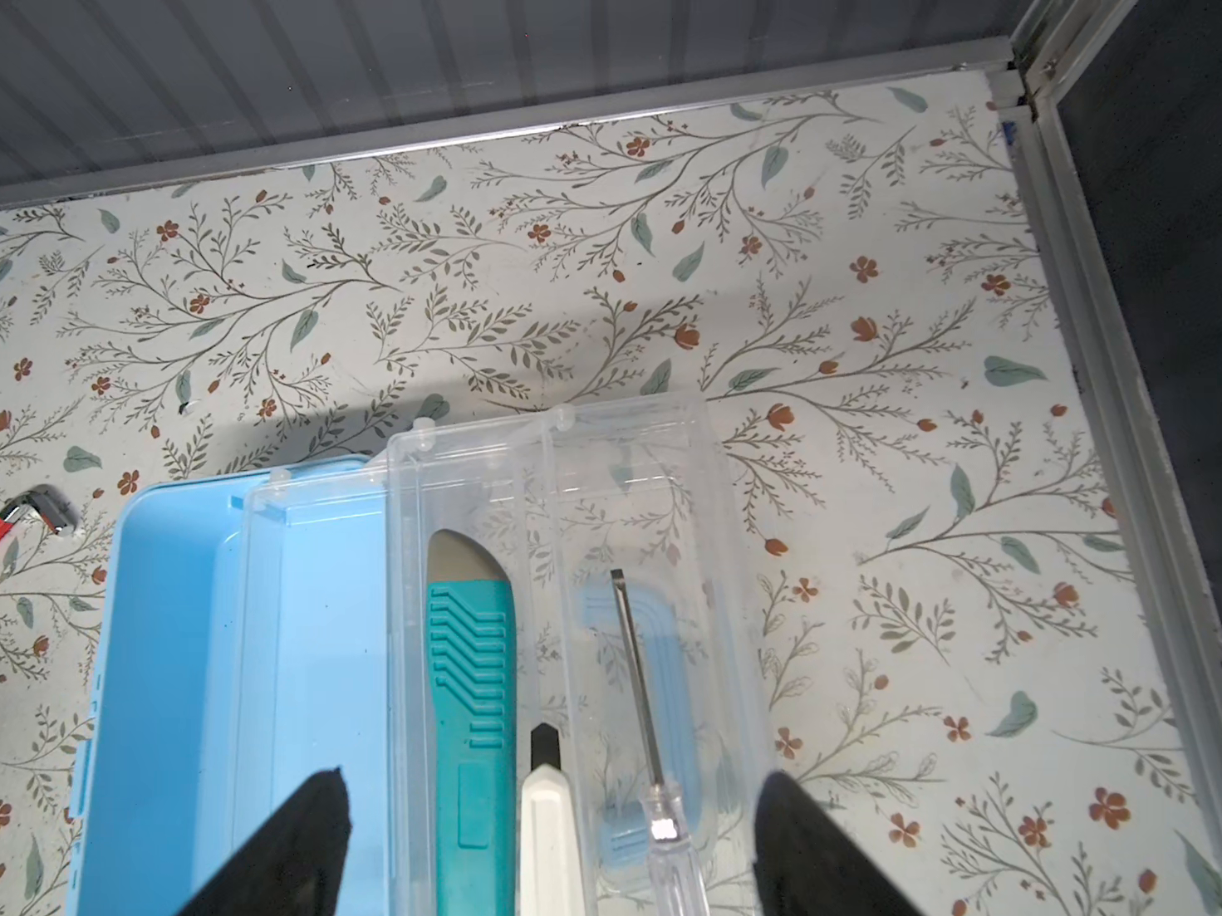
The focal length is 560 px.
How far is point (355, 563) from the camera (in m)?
0.346
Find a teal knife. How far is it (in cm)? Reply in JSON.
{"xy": [471, 638], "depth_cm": 20.3}
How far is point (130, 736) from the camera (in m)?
0.284
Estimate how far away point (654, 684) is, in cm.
30.6
